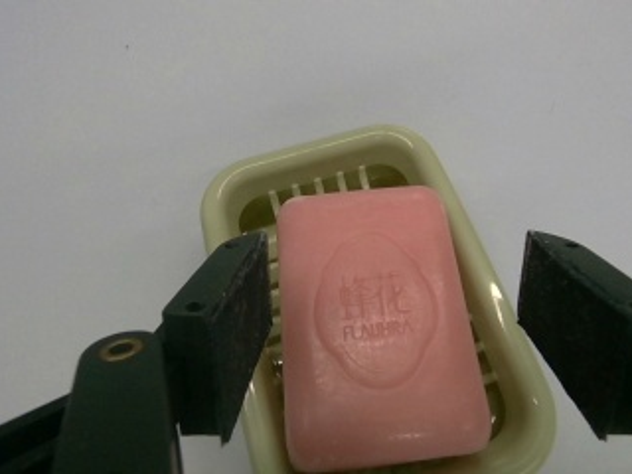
the soap dish at (232, 204) or the surface at (372, 196) in front = The surface at (372, 196).
estimated depth of the surface at (103, 184) = 0.194 meters.
lens-to-surface at (107, 366) distance = 0.064 meters.
